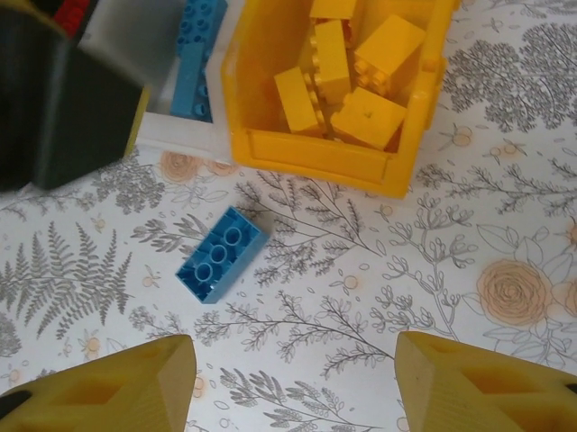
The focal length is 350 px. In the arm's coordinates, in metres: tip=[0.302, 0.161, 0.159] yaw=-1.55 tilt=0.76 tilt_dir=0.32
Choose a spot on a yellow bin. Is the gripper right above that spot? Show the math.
Yellow bin: pixel (269, 44)
Where the gripper would land: (355, 330)
Gap right in the image ≈ -0.038 m
Gap up in the image ≈ 0.185 m
Image right, in the arm's axes = (cos(yaw), sin(yaw)) = (cos(-1.55), sin(-1.55)) = (0.021, -1.000)
Image up, in the arm's axes = (-sin(yaw), cos(yaw)) = (1.000, 0.021)
Move = gap right · image right + gap up · image up = -0.038 · (0.021, -1.000) + 0.185 · (1.000, 0.021) = (0.184, 0.042) m
Goal = tip + move = (0.302, 0.161) + (0.184, 0.042) = (0.486, 0.203) m
Length of the move = √(0.184² + 0.042²) = 0.189 m
Lined up (within 0.02 m)? 0.189 ≥ 0.02, so no
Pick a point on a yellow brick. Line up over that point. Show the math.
Yellow brick: pixel (370, 119)
Where the gripper would land: (355, 330)
Gap right in the image ≈ 0.023 m
Gap up in the image ≈ 0.130 m
Image right, in the arm's axes = (cos(yaw), sin(yaw)) = (cos(-1.55), sin(-1.55)) = (0.021, -1.000)
Image up, in the arm's axes = (-sin(yaw), cos(yaw)) = (1.000, 0.021)
Move = gap right · image right + gap up · image up = 0.023 · (0.021, -1.000) + 0.130 · (1.000, 0.021) = (0.130, -0.020) m
Goal = tip + move = (0.302, 0.161) + (0.130, -0.020) = (0.432, 0.141) m
Length of the move = √(0.130² + (-0.020)²) = 0.132 m
Lined up to begin with (within 0.02 m)? 0.132 ≥ 0.02, so no
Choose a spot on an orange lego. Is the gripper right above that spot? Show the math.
Orange lego: pixel (329, 51)
Where the gripper would land: (355, 330)
Gap right in the image ≈ 0.000 m
Gap up in the image ≈ 0.186 m
Image right, in the arm's axes = (cos(yaw), sin(yaw)) = (cos(-1.55), sin(-1.55)) = (0.021, -1.000)
Image up, in the arm's axes = (-sin(yaw), cos(yaw)) = (1.000, 0.021)
Move = gap right · image right + gap up · image up = 0.000 · (0.021, -1.000) + 0.186 · (1.000, 0.021) = (0.186, 0.004) m
Goal = tip + move = (0.302, 0.161) + (0.186, 0.004) = (0.488, 0.165) m
Length of the move = √(0.186² + 0.004²) = 0.186 m
Lined up (within 0.02 m)? 0.186 ≥ 0.02, so no
